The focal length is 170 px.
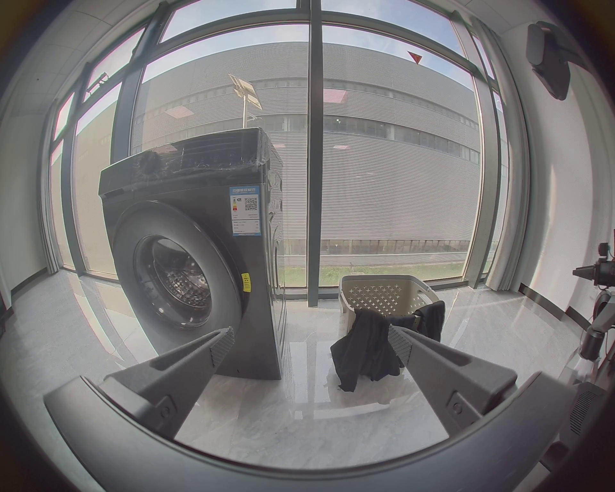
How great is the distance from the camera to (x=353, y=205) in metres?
0.99

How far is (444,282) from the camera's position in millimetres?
1137

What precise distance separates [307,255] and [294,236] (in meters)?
0.14

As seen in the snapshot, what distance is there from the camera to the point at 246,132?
0.29 metres

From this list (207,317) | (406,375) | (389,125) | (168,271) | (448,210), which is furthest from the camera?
(448,210)

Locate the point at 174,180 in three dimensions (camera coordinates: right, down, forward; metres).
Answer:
(-0.302, -0.150, 0.300)

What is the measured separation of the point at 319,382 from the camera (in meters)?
0.54

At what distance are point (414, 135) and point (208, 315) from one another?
1.42 meters

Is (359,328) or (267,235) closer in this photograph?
(267,235)

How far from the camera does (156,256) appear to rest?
0.42 meters

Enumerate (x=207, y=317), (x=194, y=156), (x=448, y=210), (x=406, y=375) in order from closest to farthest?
(x=194, y=156) < (x=207, y=317) < (x=406, y=375) < (x=448, y=210)

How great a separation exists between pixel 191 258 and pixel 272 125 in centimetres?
85.4

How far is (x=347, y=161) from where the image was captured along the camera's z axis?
906 millimetres

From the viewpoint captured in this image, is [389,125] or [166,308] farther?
[389,125]

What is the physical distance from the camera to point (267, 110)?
0.78 m

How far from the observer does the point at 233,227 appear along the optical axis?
348mm

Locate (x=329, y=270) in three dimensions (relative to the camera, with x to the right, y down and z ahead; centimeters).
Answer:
(15.0, 16.9, 112.4)

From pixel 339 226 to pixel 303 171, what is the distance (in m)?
0.40

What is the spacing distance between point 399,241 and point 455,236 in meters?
0.57

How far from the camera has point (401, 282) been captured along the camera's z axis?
0.69m

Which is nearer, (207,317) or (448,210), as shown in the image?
(207,317)

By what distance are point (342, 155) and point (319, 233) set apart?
1.607 ft

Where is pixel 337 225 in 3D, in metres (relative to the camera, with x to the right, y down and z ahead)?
(0.191, -0.131, 1.027)
